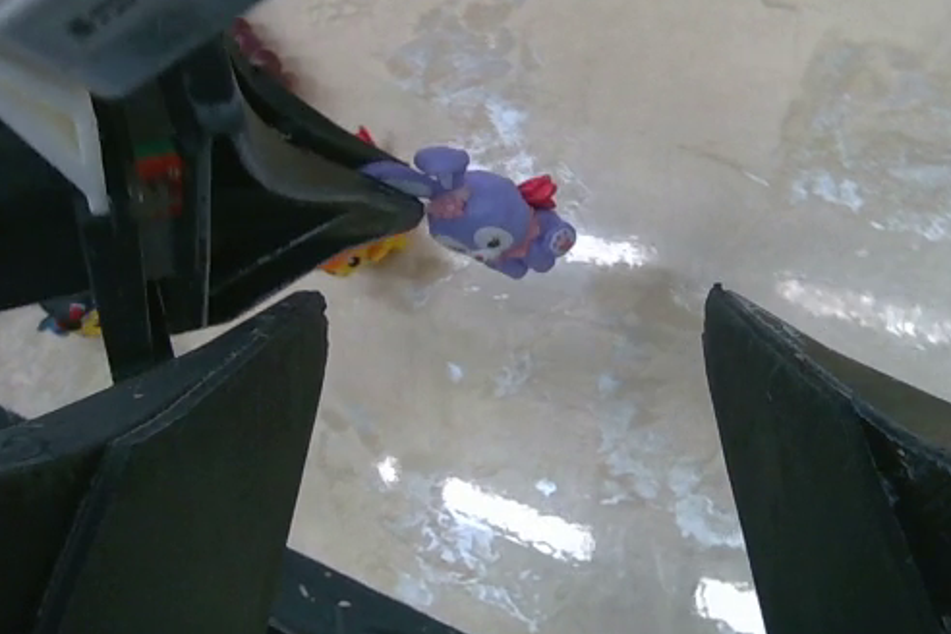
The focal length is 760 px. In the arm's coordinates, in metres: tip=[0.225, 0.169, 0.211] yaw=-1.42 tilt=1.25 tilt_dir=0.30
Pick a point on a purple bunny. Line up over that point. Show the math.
Purple bunny: pixel (491, 221)
Going straight down, the gripper lands at: (713, 402)
Error right in the picture ≈ -0.049 m
Error up in the picture ≈ 0.052 m
Picture right, in the arm's axes = (cos(yaw), sin(yaw)) = (cos(-1.42), sin(-1.42)) = (0.150, -0.989)
Picture up, in the arm's axes = (-sin(yaw), cos(yaw)) = (0.989, 0.150)
Move = error right * picture right + error up * picture up = -0.049 * (0.150, -0.989) + 0.052 * (0.989, 0.150) = (0.044, 0.056) m
Target = tip + move = (0.225, 0.169) + (0.044, 0.056) = (0.269, 0.225) m
Length of the move = sqrt(0.044^2 + 0.056^2) = 0.071 m
Lined up already (within 0.02 m)? 0.071 >= 0.02, so no
